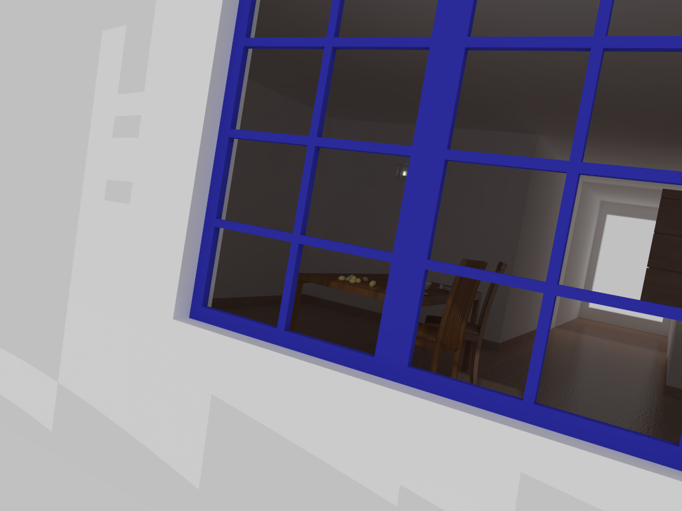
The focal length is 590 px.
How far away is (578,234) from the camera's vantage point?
34.4ft

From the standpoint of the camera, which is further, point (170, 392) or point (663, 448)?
point (170, 392)

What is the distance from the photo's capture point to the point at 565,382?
5711mm

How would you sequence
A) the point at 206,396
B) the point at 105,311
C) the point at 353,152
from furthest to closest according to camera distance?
the point at 353,152, the point at 105,311, the point at 206,396

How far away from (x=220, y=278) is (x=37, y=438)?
13.1 ft

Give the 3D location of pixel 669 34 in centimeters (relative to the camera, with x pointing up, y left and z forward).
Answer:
(123, -182, 327)

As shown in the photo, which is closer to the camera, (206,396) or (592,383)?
(206,396)

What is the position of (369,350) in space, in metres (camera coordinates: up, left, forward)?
(-0.91, -0.27, 5.63)

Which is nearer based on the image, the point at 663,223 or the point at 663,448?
the point at 663,448

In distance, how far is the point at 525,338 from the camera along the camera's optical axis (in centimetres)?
799

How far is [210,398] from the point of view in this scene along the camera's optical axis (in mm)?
2087

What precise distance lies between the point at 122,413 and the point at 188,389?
1.21 ft

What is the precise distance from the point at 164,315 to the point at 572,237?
9.03m

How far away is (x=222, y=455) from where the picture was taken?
2051mm

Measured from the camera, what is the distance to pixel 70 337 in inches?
97.1

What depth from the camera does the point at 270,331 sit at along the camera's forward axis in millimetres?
2066

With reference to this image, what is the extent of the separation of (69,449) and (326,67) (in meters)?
1.85

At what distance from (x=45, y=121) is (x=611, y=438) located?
2.50 metres

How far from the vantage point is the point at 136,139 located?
7.59 ft

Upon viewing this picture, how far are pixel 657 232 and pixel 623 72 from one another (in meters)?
2.25

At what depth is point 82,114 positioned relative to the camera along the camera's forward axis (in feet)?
8.12

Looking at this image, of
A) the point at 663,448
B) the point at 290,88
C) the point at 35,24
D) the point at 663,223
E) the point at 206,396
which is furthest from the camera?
the point at 290,88

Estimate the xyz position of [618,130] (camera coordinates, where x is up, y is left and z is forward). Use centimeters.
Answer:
(122, -270, 575)
